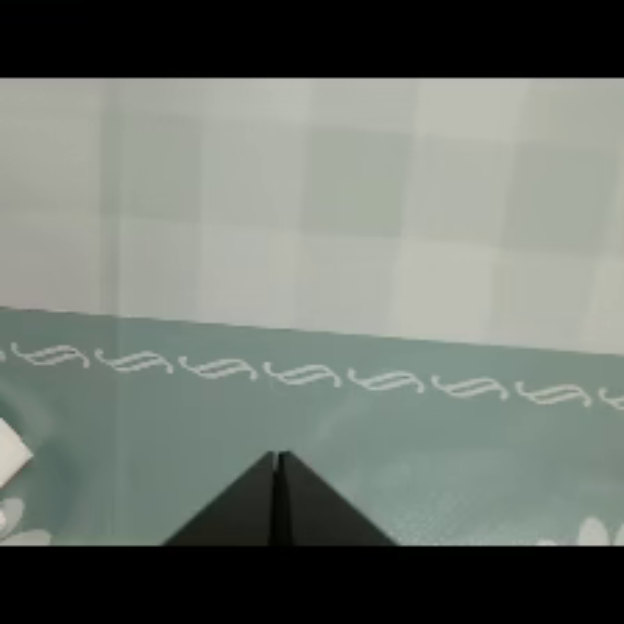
How far away from the viewer does the point at (x=413, y=160) sit? [inches] -> 10.2 in
Could you tell me how far apart the point at (x=413, y=160) and the point at (x=346, y=408) really are? [inches] -> 4.3 in
How far away from the viewer does the point at (x=591, y=402) sit? [inches] -> 11.4 in
Check whether the distance from the camera to the point at (x=68, y=324) is below 9 in. -> nope
How far into the scene is the point at (x=452, y=227), counting from the camera? [inches] -> 10.5 in
What distance separates the point at (x=346, y=408) from the camera? [inches] -> 11.4 in
Does the point at (x=143, y=115) lie beyond 20 in of the camera? -> nope
What's the distance to the point at (x=544, y=207) from the camera position? [inches] -> 10.4 in
